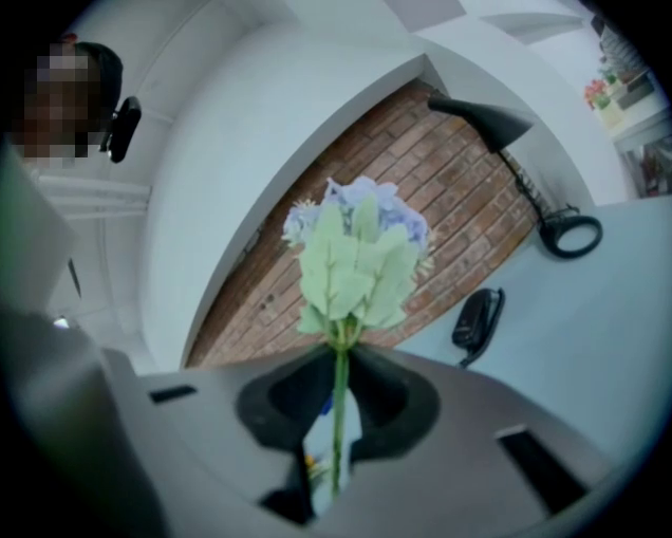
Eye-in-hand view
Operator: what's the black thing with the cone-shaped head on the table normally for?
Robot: It looks like a desk lamp, used to light up a work area.
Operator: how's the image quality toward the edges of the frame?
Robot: The corners go dark and the view is heavily curved, like a fisheye lens.
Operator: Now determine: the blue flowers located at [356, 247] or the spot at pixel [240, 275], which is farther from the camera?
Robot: The spot at pixel [240, 275], I'd say.
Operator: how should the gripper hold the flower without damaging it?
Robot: Grip it lightly by the green stem and keep the jaws off the petals and leaves.
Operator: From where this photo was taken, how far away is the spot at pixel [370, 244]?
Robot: That's 4.2 inches.
